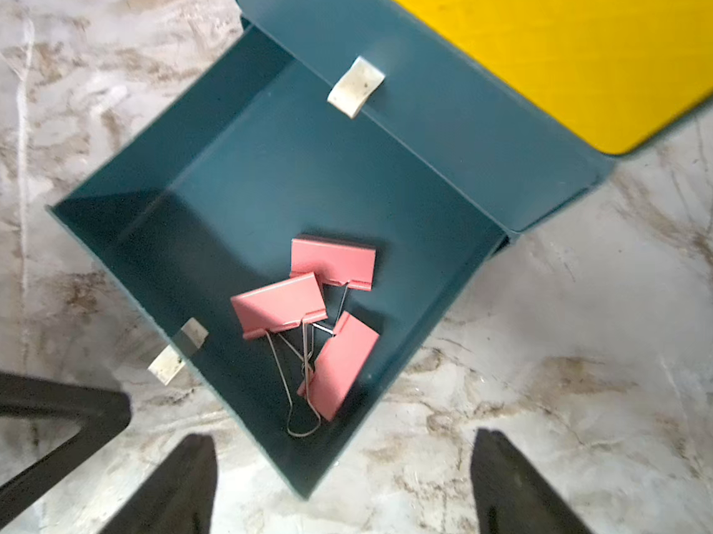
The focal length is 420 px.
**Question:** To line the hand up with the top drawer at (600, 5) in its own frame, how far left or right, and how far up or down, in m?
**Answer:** right 0.052 and up 0.085

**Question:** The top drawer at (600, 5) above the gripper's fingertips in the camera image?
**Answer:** yes

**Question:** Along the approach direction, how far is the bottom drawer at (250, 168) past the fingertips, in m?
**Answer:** 0.207

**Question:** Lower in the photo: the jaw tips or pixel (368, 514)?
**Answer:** pixel (368, 514)

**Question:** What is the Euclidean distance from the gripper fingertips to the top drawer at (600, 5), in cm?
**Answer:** 10.6

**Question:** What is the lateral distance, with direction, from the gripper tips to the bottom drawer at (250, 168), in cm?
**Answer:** left 6.8

